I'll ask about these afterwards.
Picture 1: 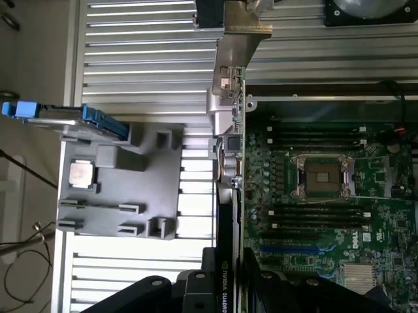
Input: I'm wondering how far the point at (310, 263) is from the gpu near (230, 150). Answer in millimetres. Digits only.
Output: 349
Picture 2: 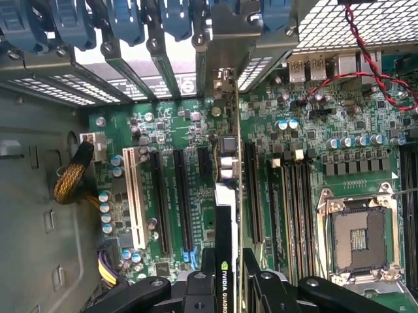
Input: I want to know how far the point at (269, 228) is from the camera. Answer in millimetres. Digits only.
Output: 233
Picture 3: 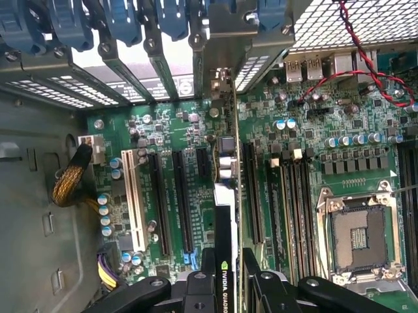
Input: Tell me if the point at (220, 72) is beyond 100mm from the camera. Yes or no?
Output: Yes
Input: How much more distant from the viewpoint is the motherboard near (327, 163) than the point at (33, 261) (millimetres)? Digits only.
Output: 82
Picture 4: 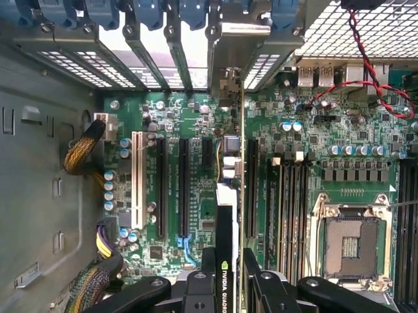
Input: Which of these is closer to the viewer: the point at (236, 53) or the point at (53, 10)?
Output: point at (53, 10)
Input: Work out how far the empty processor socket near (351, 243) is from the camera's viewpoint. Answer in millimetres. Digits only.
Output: 239
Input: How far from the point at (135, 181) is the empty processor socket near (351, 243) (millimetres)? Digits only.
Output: 208
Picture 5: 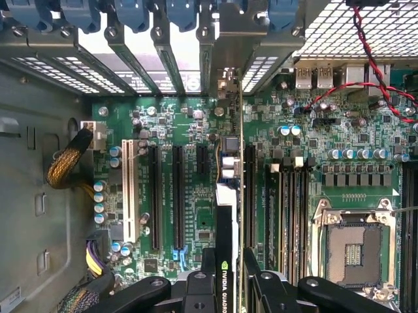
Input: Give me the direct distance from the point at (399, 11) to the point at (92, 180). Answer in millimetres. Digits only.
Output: 237
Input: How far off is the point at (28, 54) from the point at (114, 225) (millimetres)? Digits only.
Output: 149
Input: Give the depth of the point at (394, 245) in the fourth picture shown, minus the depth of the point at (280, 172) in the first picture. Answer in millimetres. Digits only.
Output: -179
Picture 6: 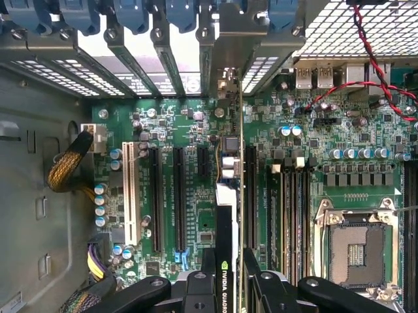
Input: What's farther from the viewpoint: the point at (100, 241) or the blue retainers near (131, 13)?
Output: point at (100, 241)
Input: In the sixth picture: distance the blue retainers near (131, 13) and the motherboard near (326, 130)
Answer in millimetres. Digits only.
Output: 187
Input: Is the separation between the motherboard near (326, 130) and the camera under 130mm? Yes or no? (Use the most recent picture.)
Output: No
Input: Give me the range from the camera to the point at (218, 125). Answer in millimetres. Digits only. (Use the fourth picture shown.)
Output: 236
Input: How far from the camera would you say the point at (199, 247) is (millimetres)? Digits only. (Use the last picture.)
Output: 227
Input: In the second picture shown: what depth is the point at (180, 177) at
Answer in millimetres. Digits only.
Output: 224
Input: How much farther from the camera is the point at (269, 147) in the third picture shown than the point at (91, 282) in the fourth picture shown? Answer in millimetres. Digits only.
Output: 65
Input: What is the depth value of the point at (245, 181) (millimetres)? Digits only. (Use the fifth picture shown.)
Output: 224
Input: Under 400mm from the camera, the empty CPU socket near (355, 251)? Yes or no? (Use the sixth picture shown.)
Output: Yes
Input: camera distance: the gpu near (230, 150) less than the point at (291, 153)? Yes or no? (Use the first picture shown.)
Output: Yes
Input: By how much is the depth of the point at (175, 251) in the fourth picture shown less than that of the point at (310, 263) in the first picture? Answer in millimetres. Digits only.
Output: 171
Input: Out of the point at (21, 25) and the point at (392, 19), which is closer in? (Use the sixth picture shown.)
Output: point at (21, 25)
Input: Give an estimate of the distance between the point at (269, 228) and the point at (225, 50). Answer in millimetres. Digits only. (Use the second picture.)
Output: 167
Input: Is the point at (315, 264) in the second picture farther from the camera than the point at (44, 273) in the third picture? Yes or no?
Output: Yes
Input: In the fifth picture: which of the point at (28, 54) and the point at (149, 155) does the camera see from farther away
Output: point at (149, 155)
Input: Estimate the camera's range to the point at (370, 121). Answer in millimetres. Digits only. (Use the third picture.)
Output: 233
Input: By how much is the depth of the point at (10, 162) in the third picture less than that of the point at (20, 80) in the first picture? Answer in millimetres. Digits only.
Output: 1314
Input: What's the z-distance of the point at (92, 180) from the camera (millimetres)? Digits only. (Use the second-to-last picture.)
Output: 224
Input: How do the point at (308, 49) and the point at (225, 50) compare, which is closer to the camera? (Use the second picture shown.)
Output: point at (225, 50)
